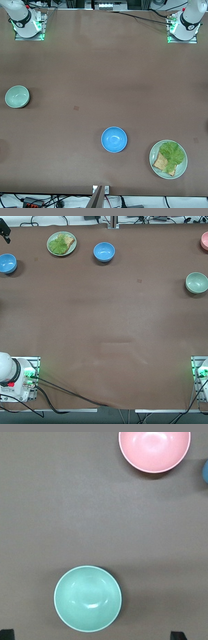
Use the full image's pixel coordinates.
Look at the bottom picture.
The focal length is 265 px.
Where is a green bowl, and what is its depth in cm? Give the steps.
Location: (87, 599)
Opposite edges: (54, 599), (121, 599)
Span in pixels = 121 − 54 = 67 px
True span ≈ 13.8 cm
Depth = focal length × true span ÷ span in pixels = 265 × 13.8 ÷ 67 = 54.6 cm
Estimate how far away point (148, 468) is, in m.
0.531
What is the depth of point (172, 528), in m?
0.562
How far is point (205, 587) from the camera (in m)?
0.567
